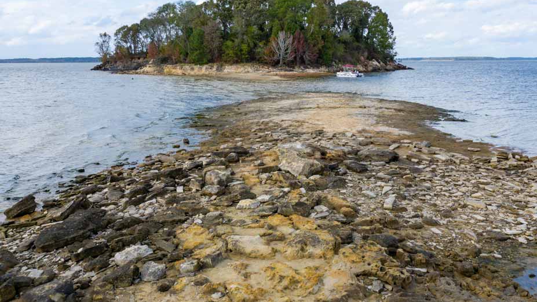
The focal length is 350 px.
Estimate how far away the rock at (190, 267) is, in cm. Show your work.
Edge pixels: (178, 267), (200, 267)
Actual size ≈ 31.4 cm
Size in the image = 200 − 178 = 22 px
Depth = focal length × actual size ÷ size in the image = 350 × 31.4 ÷ 22 = 499.5 cm
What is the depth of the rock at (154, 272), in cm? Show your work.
Edge pixels: (140, 271), (166, 271)
Actual size ≈ 38.0 cm
Size in the image = 166 − 140 = 26 px
Depth = focal length × actual size ÷ size in the image = 350 × 38.0 ÷ 26 = 511.5 cm
